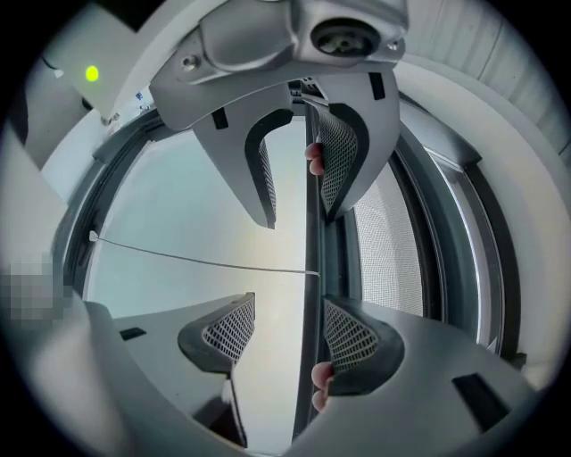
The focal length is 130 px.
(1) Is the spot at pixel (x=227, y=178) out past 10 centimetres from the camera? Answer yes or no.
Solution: No.
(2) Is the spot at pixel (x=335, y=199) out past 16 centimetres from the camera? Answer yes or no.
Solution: No.
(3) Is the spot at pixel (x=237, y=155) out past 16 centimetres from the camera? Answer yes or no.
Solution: No.
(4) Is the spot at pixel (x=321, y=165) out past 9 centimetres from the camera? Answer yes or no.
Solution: Yes.
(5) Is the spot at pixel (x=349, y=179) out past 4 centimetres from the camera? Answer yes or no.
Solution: Yes.
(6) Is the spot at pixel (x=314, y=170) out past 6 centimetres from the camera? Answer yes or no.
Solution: Yes.
